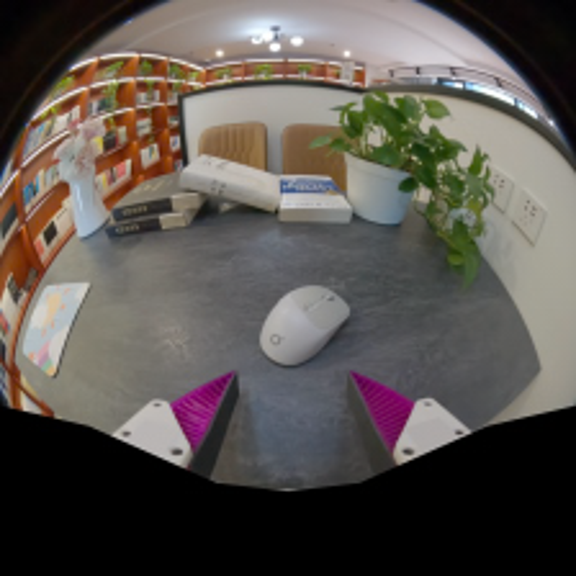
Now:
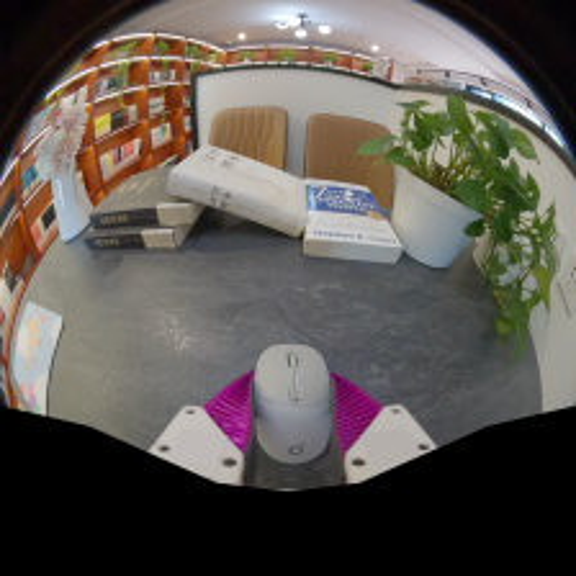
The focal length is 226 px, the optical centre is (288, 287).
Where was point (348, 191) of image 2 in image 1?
[314, 180]
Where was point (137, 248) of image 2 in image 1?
[154, 230]
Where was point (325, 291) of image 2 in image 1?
[294, 240]
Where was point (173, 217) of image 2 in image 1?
[184, 203]
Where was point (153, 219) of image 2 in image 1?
[167, 207]
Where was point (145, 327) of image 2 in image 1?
[166, 272]
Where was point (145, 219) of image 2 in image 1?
[161, 208]
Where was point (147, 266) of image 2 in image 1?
[165, 239]
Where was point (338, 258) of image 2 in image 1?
[304, 222]
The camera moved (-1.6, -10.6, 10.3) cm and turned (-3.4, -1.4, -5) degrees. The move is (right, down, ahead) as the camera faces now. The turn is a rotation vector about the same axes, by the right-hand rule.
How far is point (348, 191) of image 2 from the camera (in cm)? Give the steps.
Match in image 1: (314, 180)
Lens distortion: too large to triangulate
Estimated depth ≈ 39.4 cm
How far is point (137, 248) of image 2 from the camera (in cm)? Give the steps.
Match in image 1: (154, 230)
Lens distortion: too large to triangulate
Estimated depth ≈ 30.1 cm
